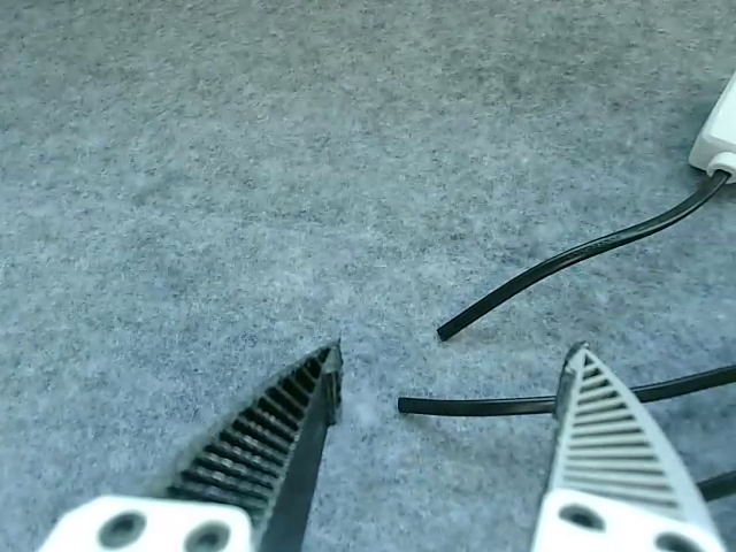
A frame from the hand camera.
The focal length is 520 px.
**What's farther from the viewpoint: the surface at x=514, y=382 or the surface at x=76, y=205?
A. the surface at x=514, y=382
B. the surface at x=76, y=205**
B.

**Give the depth of the surface at x=252, y=160 relative to the camera.
A. 45.1 cm
B. 26.3 cm**
B.

**What's the range from the camera to the surface at x=662, y=83?
A. 26.1 cm
B. 16.6 cm
C. 40.9 cm
D. 64.3 cm**
A.

**What's the camera's distance to the surface at x=654, y=120?
A. 24.9 cm
B. 13.1 cm
C. 47.3 cm**
A.

**depth from camera for the surface at x=692, y=422
A. 8.5 cm
B. 17.5 cm**
B.

**Distance from the surface at x=692, y=422 to the surface at x=654, y=120?
A. 28.9 cm
B. 14.7 cm**
B.

**Estimate how far from the lens the surface at x=696, y=316 is.
A. 36.9 cm
B. 10.3 cm
C. 69.6 cm
D. 19.5 cm**
D.

**What distance is there between the surface at x=76, y=205 and the surface at x=662, y=83?
A. 29.8 cm
B. 16.9 cm**
A.

